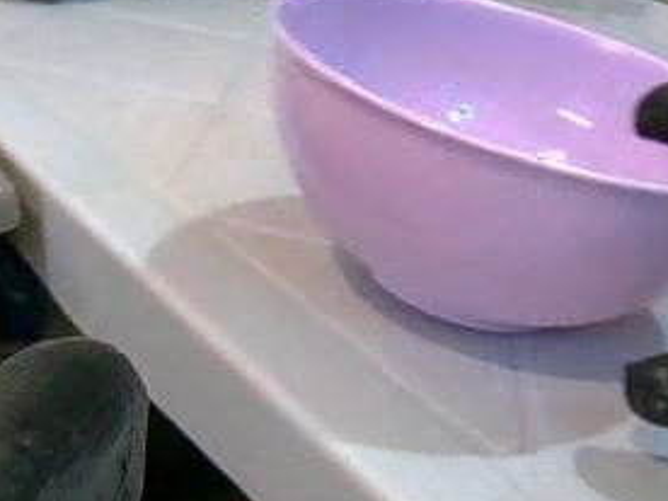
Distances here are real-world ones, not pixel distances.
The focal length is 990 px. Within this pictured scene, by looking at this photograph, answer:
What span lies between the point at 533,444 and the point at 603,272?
0.145 ft

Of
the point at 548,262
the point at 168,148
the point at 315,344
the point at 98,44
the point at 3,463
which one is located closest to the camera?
the point at 3,463

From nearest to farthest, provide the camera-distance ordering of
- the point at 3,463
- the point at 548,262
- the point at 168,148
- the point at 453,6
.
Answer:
the point at 3,463 → the point at 548,262 → the point at 453,6 → the point at 168,148

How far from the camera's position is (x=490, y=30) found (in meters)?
0.325

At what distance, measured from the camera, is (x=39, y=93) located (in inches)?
15.98

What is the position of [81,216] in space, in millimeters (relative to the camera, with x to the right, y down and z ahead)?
(-80, -10, 317)

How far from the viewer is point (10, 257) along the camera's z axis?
0.347 meters

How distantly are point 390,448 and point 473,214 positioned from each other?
2.25 inches

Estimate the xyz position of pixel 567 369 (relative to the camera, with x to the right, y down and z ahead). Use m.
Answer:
(0.064, 0.032, 0.262)

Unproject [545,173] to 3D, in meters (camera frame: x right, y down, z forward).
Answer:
(0.045, -0.016, 0.210)

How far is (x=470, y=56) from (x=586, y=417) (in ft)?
0.441

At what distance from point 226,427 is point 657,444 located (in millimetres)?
112

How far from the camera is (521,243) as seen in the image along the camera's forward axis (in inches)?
8.89

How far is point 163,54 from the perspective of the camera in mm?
474

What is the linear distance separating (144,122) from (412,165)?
0.192m

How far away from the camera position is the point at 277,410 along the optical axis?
0.241 m

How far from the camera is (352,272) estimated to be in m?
0.300

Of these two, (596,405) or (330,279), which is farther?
(330,279)

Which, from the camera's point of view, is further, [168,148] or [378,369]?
[168,148]

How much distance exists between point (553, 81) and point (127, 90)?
0.186 metres

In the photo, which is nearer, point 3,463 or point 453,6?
point 3,463

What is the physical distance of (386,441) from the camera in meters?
0.226

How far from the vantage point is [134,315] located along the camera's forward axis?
0.295m
